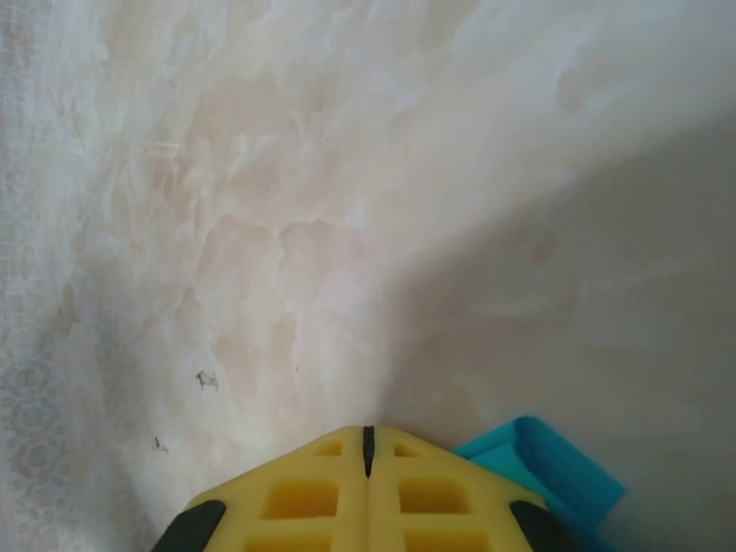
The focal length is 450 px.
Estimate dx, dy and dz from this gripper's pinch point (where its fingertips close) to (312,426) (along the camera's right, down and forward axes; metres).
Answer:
(-0.015, 0.001, 0.019)

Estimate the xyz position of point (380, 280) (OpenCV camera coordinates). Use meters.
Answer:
(0.002, 0.000, 0.094)

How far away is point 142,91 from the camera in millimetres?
167

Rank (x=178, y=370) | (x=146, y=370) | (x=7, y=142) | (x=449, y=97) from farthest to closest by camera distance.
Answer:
(x=7, y=142) > (x=146, y=370) > (x=178, y=370) > (x=449, y=97)

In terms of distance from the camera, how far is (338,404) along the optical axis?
0.345 ft

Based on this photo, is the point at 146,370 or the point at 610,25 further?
the point at 146,370

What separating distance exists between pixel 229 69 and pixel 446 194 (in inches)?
3.25

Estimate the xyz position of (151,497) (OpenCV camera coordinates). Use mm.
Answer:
(-93, 92, 191)

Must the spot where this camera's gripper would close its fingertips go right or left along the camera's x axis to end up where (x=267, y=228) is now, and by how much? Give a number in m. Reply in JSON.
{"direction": "left", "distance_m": 0.027}

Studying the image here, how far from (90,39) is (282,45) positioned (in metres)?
0.148

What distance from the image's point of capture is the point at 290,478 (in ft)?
0.230

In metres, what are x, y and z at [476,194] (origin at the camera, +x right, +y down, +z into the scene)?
(0.019, -0.015, 0.077)

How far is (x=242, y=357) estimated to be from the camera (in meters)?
0.133

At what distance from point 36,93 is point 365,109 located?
0.281m

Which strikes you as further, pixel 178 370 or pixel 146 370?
pixel 146 370

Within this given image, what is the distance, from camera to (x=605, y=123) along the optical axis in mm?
63

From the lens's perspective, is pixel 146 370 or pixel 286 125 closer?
pixel 286 125

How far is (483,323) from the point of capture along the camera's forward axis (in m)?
0.078

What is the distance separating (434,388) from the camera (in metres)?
0.086

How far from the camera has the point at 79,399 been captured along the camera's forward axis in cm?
25.5

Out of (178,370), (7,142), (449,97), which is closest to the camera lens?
(449,97)

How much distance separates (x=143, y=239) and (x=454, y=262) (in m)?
0.141

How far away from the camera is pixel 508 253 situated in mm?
74

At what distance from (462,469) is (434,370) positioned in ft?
0.064

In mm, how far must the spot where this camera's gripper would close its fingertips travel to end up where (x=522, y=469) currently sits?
33

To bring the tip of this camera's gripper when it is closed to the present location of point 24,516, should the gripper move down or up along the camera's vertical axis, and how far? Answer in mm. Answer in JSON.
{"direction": "down", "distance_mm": 179}
